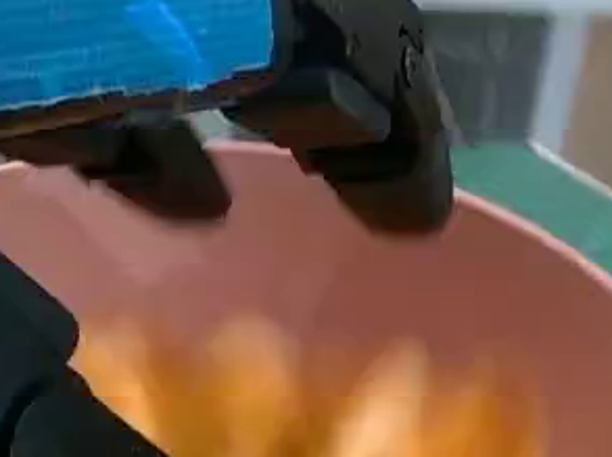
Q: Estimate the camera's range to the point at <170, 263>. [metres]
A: It's about 0.237 m away.
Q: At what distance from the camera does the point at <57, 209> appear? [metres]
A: Estimated at 0.221 m.
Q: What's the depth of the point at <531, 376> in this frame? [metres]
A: About 0.195 m from the camera.
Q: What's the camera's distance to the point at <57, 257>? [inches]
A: I'd estimate 8.8 in.
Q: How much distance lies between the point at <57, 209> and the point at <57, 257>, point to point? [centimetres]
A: 1.3 cm or so.
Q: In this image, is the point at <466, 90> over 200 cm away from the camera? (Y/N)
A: N
